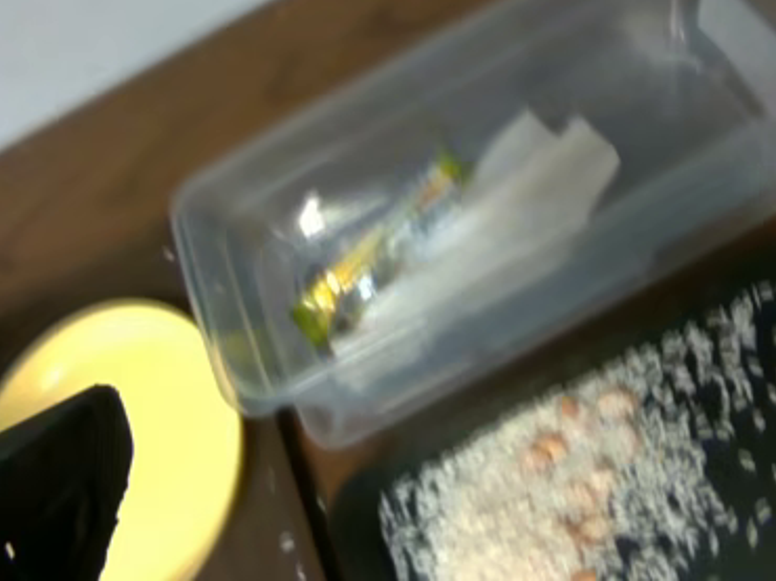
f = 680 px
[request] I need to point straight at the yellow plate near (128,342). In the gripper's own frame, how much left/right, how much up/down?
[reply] Move 21.1 centimeters to the left and 19.2 centimeters down.
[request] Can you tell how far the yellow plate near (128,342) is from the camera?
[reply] The yellow plate sits about 43.4 centimeters away.
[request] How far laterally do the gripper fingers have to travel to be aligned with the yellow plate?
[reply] Probably 21.1 centimeters to the left.
